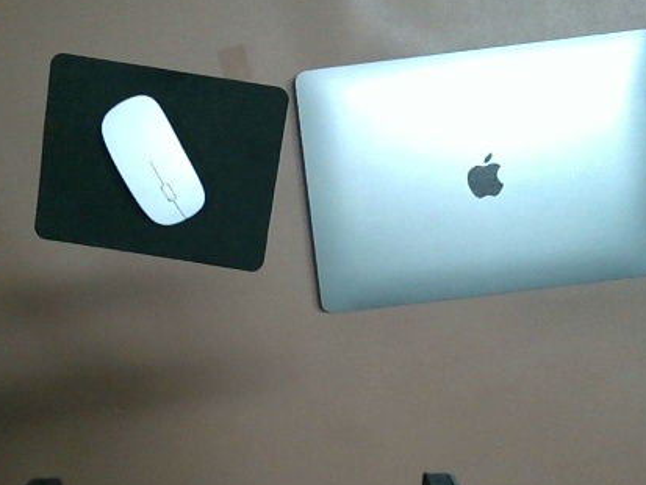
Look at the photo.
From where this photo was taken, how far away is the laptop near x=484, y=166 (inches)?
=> 21.0 in.
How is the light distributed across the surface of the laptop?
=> The light is uneven, with a bright glare across the upper part of the laptop that fades toward its lower edge.
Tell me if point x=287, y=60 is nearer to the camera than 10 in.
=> No.
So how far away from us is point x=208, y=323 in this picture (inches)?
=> 21.5 in.
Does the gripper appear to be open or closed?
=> The gripper appears to be open, as the two dark tips at the bottom edge are far apart.
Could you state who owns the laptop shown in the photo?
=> The owner of the laptop cannot be determined from the photo.
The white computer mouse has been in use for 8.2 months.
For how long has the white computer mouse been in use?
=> 8.2 months
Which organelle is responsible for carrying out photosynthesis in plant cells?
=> Photosynthesis in plant cells is carried out by the chloroplast.
